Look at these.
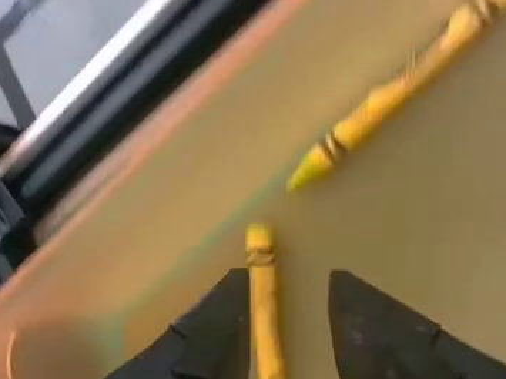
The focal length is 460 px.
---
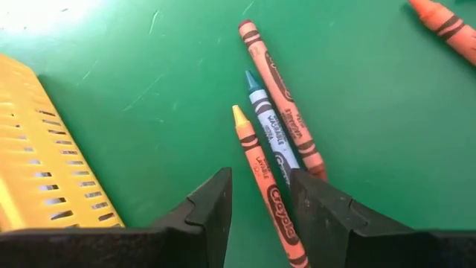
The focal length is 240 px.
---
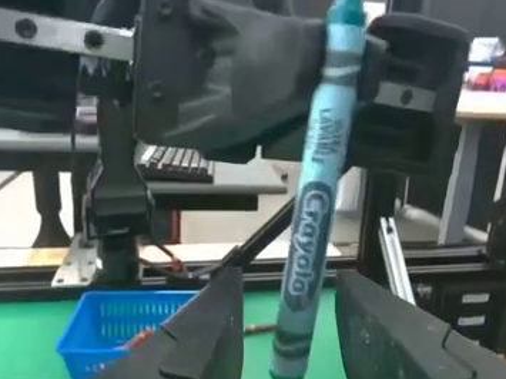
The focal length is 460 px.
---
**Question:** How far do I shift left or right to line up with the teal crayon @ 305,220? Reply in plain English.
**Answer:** My estimate is 2 millimetres to the right.

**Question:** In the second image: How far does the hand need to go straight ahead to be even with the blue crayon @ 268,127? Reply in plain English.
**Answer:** I'd say 12 millimetres.

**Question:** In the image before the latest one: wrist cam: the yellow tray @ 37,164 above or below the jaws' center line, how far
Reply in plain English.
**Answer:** Shift 6 millimetres up to line up.

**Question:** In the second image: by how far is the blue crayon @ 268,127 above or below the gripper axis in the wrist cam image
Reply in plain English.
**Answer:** Looks like 20 millimetres up.

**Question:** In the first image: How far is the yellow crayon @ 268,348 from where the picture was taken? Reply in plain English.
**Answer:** Approximately 158 millimetres.

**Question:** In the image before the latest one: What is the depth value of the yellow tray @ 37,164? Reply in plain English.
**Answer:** 109 millimetres from the camera.

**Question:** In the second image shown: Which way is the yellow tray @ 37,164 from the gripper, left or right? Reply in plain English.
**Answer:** Easy: left.

